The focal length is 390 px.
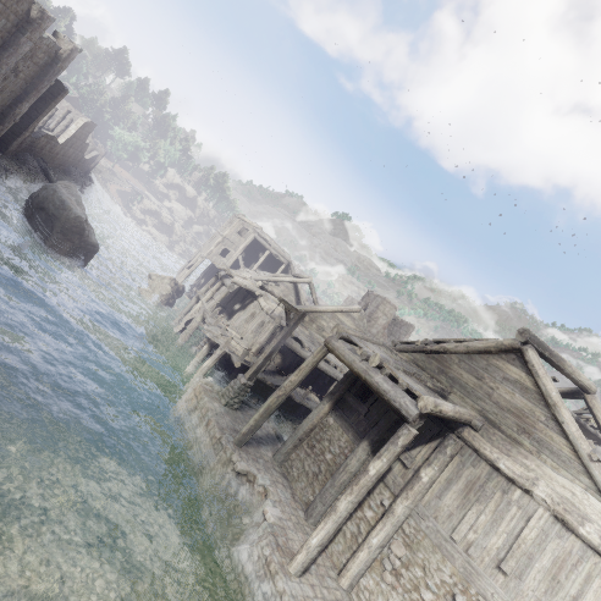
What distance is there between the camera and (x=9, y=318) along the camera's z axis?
14083mm

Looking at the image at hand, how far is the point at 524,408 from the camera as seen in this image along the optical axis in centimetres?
1015

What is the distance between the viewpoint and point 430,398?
9.74 m

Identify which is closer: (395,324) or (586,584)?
(586,584)

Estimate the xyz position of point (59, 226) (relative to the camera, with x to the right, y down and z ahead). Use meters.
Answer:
(-13.77, -4.33, 23.67)

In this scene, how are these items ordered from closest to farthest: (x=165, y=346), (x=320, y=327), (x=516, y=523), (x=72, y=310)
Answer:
1. (x=516, y=523)
2. (x=72, y=310)
3. (x=165, y=346)
4. (x=320, y=327)

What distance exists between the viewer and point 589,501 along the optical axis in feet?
27.3

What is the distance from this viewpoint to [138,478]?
1129 cm

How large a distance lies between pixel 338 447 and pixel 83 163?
57.2 meters

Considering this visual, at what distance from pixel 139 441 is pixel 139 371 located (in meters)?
5.25

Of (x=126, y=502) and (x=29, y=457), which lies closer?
(x=29, y=457)

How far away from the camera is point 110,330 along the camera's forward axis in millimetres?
19587

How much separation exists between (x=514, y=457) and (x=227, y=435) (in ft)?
29.2

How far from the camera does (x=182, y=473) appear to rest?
12.8 meters

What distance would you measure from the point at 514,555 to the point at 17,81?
3547 centimetres

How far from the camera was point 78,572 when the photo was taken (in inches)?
306

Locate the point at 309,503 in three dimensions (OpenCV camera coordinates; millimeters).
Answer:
(368, 6649, 13102)

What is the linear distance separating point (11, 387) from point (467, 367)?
12802mm

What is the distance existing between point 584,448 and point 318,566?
744cm

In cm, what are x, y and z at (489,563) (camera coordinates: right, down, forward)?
(444, 612, 900)

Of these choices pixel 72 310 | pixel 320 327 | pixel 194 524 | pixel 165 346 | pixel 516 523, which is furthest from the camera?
pixel 320 327

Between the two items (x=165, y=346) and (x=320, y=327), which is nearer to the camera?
(x=165, y=346)

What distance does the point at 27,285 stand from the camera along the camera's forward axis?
690 inches
